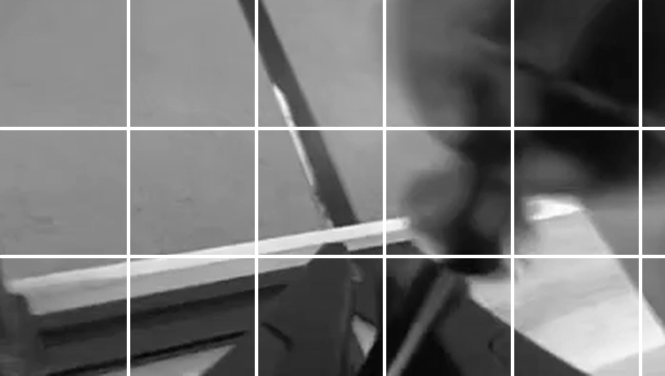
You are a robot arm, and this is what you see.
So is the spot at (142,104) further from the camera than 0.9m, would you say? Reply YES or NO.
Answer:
YES
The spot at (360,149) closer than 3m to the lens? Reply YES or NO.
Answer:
YES
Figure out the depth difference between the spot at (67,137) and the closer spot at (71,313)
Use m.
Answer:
around 0.98m
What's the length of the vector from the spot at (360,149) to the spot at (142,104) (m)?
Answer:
around 0.50m
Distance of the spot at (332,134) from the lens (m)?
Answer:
around 1.42m
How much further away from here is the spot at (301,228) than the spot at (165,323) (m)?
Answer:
around 1.02m
